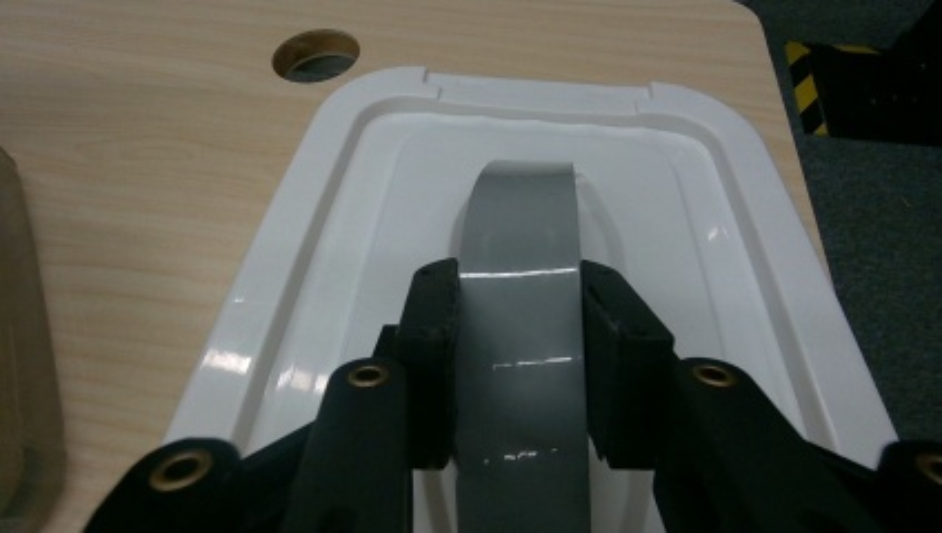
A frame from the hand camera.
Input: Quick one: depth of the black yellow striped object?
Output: about 110.6 cm
